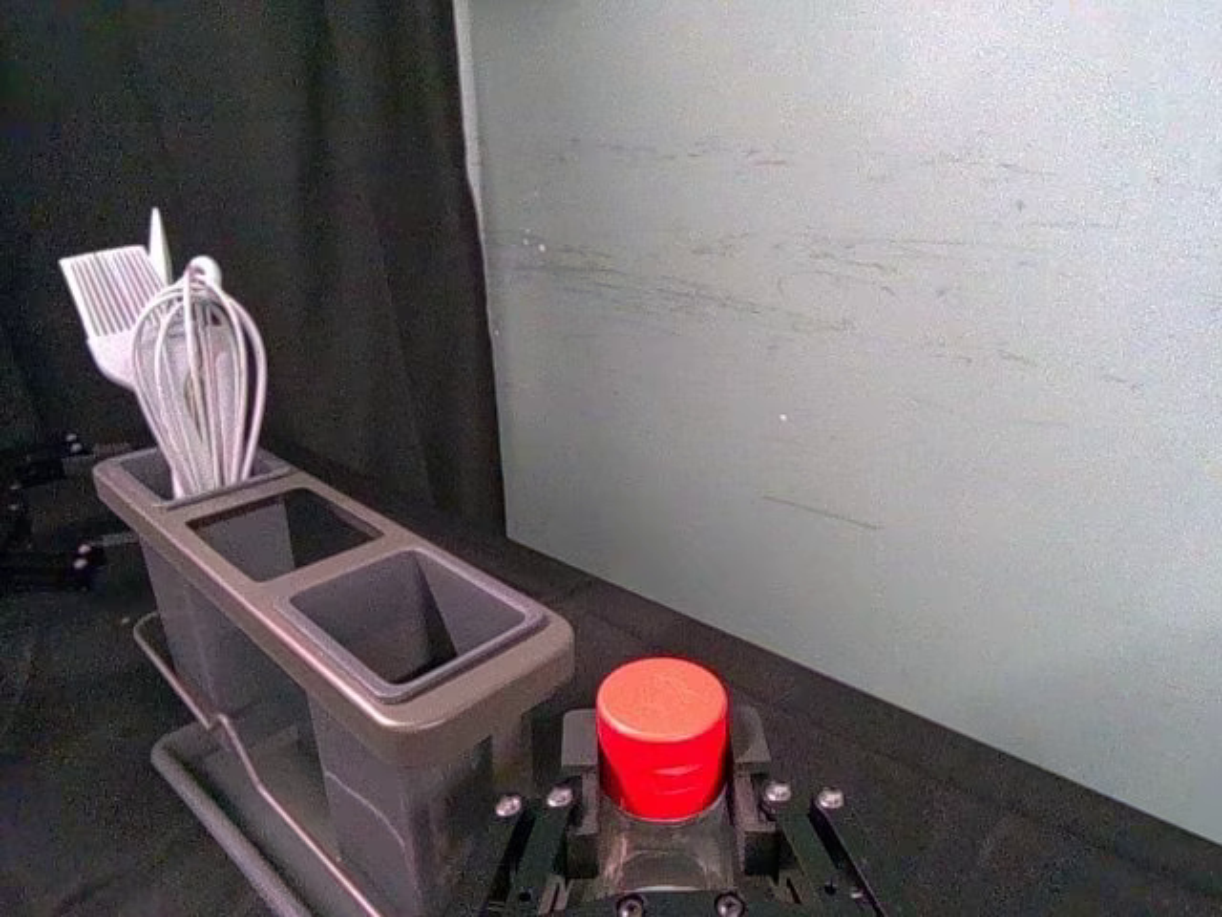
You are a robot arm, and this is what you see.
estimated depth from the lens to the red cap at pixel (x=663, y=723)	13.2 cm.
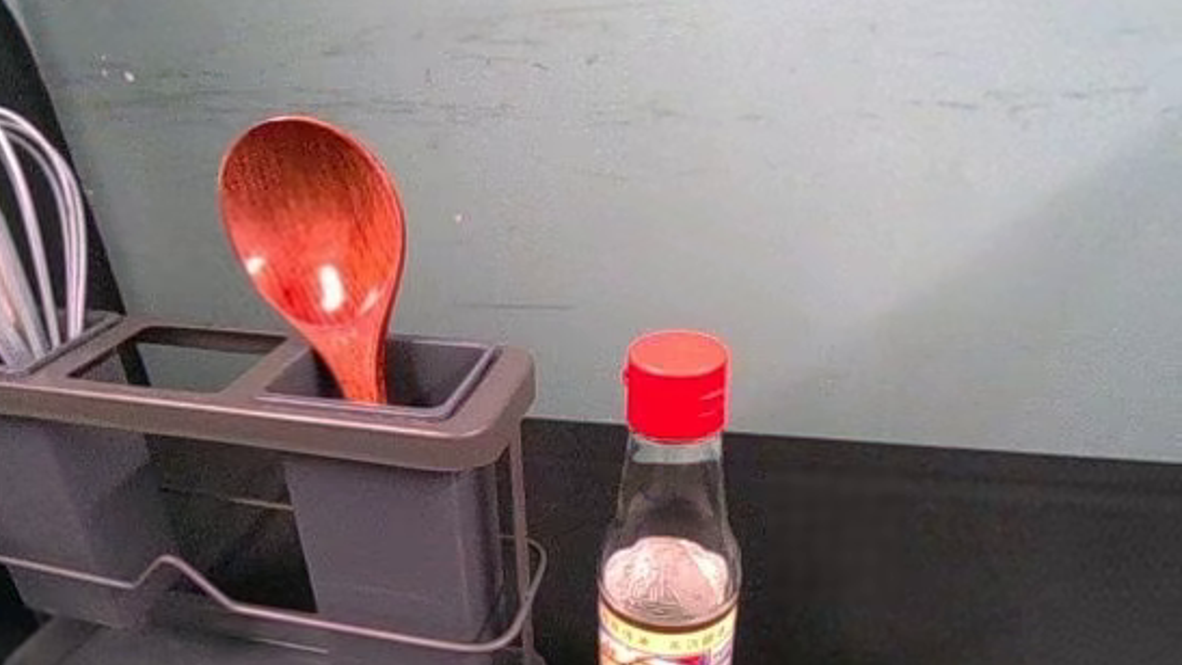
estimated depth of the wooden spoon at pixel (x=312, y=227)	28.2 cm.
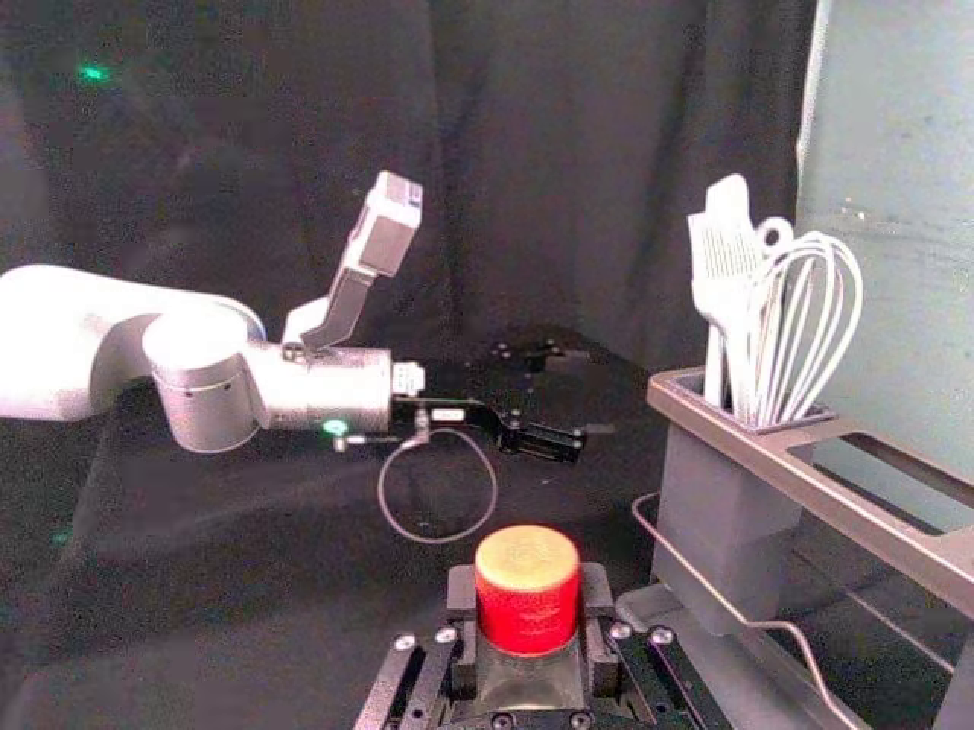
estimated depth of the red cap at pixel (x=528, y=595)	12.7 cm.
